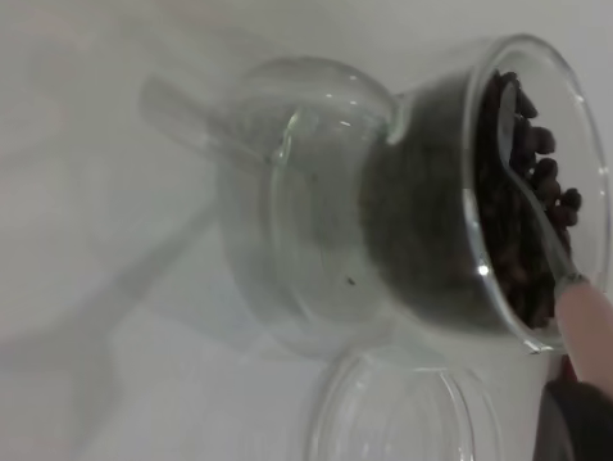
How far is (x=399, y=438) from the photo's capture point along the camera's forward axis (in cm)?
28.4

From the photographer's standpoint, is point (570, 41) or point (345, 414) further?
point (570, 41)

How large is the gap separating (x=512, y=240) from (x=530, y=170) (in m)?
0.026

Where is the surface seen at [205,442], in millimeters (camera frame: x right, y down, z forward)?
(-29, 60, 222)

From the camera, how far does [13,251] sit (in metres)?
0.189

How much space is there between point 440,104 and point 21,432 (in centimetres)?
13.0

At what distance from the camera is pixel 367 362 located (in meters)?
0.275

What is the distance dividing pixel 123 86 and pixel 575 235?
14.2cm

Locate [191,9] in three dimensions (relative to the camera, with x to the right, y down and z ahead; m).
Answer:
(-0.034, -0.066, 0.239)

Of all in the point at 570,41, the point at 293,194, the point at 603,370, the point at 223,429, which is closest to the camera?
the point at 603,370

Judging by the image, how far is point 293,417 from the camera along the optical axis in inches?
9.74

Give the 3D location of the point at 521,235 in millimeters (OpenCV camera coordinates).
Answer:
(57, 1, 206)

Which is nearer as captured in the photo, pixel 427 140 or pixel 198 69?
pixel 427 140

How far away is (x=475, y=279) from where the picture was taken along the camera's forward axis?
0.196 m

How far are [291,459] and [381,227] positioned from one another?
81 millimetres

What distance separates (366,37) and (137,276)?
14.0 centimetres

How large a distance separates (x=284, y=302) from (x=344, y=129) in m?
0.065

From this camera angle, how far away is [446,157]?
19.8cm

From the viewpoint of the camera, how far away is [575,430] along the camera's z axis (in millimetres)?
104

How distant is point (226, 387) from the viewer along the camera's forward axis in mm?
230

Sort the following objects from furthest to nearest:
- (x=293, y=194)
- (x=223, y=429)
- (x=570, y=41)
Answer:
(x=570, y=41), (x=293, y=194), (x=223, y=429)

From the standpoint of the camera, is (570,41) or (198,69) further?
(570,41)

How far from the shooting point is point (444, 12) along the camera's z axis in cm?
34.3
